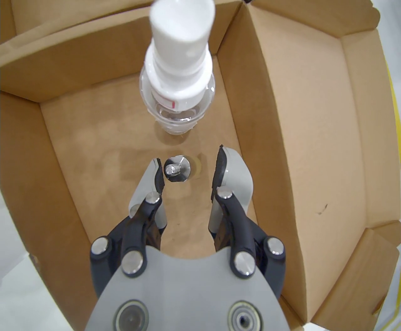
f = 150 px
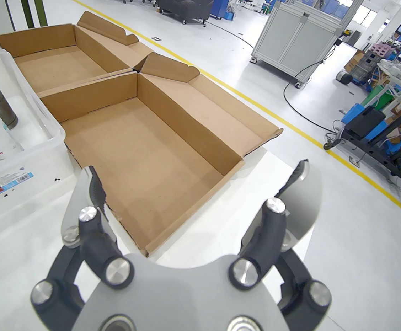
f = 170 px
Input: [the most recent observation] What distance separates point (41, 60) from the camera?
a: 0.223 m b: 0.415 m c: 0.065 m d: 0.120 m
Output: b: 0.415 m
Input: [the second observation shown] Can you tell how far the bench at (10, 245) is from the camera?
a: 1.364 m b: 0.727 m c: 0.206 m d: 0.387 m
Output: c: 0.206 m
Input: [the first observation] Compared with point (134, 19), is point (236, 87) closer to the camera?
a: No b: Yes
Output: a: No
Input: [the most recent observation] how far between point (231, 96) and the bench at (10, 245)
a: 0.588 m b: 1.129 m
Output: a: 0.588 m
